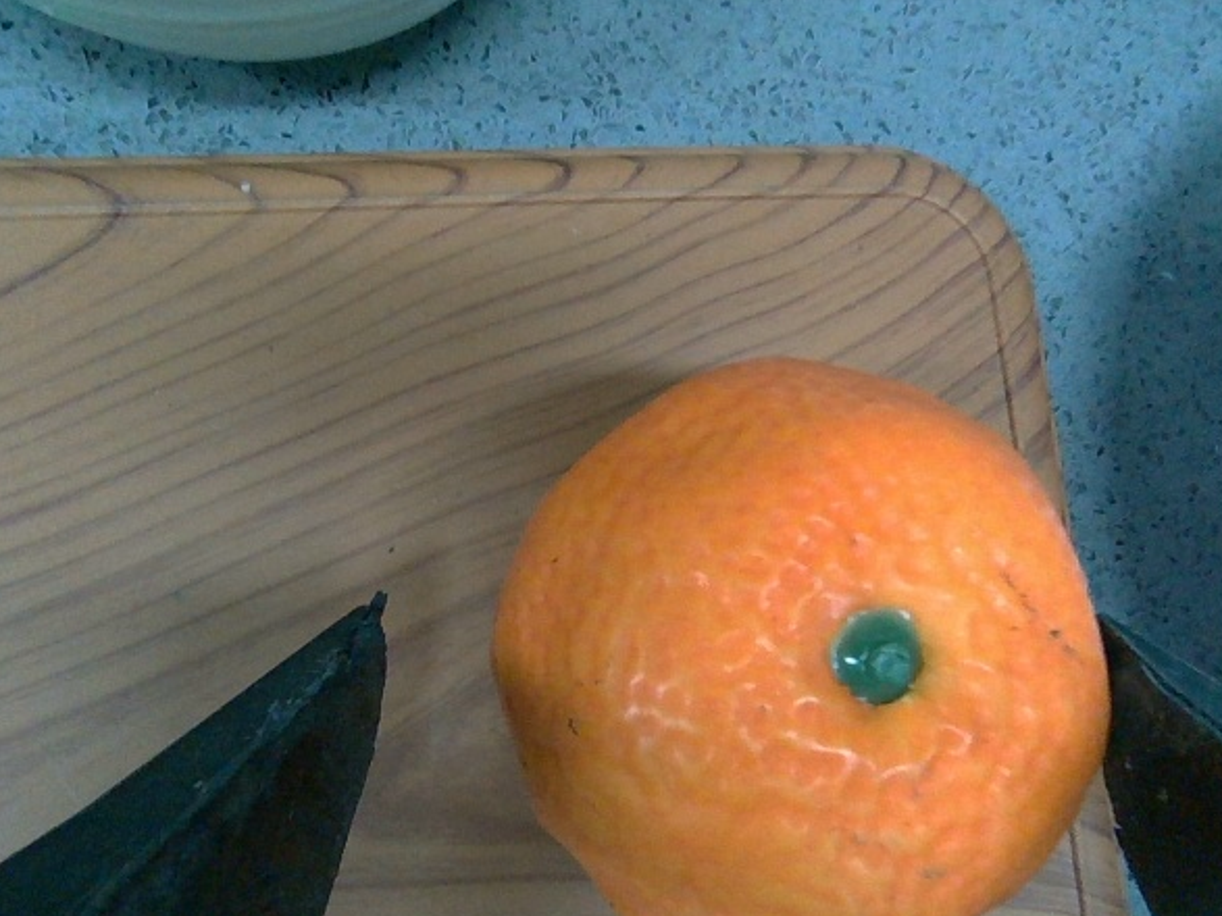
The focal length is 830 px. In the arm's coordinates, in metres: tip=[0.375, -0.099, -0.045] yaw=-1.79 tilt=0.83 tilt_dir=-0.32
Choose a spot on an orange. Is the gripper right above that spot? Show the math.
Orange: at (787, 519)
Spot straight below the gripper: (730, 642)
Error right in the image ~ -0.001 m
Error up in the image ~ 0.008 m
Image right, in the arm's axes = (cos(yaw), sin(yaw)) = (cos(-1.79), sin(-1.79)) = (-0.217, -0.976)
Image up, in the arm's axes = (-sin(yaw), cos(yaw)) = (0.976, -0.217)
Move = error right * image right + error up * image up = -0.001 * (-0.217, -0.976) + 0.008 * (0.976, -0.217) = (0.008, -0.001) m
New position = tip + move = (0.375, -0.099) + (0.008, -0.001) = (0.383, -0.100) m
Length of the move = sqrt(0.008**2 + (-0.001)**2) = 0.008 m
Lined up (within 0.02 m)? 0.008 < 0.02, so yes
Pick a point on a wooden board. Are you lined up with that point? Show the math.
Wooden board: at (288, 386)
Spot straight below the gripper: (730, 642)
Error right in the image ~ -0.067 m
Error up in the image ~ 0.045 m
Image right, in the arm's axes = (cos(yaw), sin(yaw)) = (cos(-1.79), sin(-1.79)) = (-0.217, -0.976)
Image up, in the arm's axes = (-sin(yaw), cos(yaw)) = (0.976, -0.217)
Move = error right * image right + error up * image up = -0.067 * (-0.217, -0.976) + 0.045 * (0.976, -0.217) = (0.058, 0.056) m
New position = tip + move = (0.375, -0.099) + (0.058, 0.056) = (0.433, -0.043) m
Length of the move = sqrt(0.058**2 + 0.056**2) = 0.081 m
Lined up (within 0.02 m)? 0.081 >= 0.02, so no
